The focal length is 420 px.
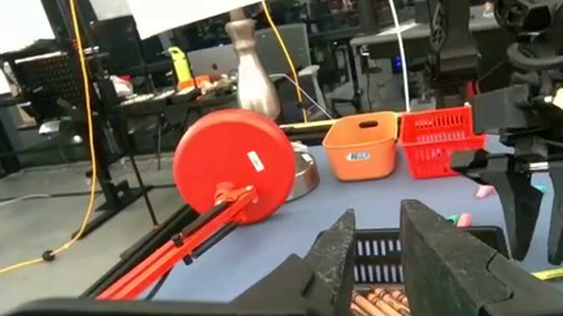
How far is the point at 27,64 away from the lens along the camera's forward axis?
2.203 metres

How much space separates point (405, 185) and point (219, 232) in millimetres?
251

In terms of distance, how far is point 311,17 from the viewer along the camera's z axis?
302.0 centimetres

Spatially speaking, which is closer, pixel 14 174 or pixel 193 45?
pixel 193 45

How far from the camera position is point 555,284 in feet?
1.039

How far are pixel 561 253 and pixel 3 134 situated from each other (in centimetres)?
450.7

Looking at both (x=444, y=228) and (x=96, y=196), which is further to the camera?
(x=96, y=196)

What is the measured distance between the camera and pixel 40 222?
10.192 feet

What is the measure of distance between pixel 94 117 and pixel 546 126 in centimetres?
236.0

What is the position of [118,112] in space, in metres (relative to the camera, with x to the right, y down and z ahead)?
(-0.824, -0.237, 2.253)

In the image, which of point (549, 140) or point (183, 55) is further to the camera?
point (183, 55)

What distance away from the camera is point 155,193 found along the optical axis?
3121 mm

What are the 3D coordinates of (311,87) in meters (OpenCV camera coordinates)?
(0.207, -0.465, 2.756)

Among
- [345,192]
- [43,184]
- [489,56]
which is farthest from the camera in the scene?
[43,184]

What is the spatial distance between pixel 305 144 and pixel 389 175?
26.5 cm

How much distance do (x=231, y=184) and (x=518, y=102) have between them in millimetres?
331

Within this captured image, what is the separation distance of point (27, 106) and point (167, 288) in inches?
87.02

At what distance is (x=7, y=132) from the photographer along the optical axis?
13.000ft

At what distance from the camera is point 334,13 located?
2982 millimetres

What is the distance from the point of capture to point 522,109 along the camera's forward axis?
30.0 cm

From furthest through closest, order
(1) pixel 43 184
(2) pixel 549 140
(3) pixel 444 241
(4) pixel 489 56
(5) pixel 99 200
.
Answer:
1. (1) pixel 43 184
2. (5) pixel 99 200
3. (4) pixel 489 56
4. (2) pixel 549 140
5. (3) pixel 444 241

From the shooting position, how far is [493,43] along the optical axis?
0.931 metres

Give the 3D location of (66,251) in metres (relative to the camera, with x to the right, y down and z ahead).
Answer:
(-1.209, 0.534, 2.543)
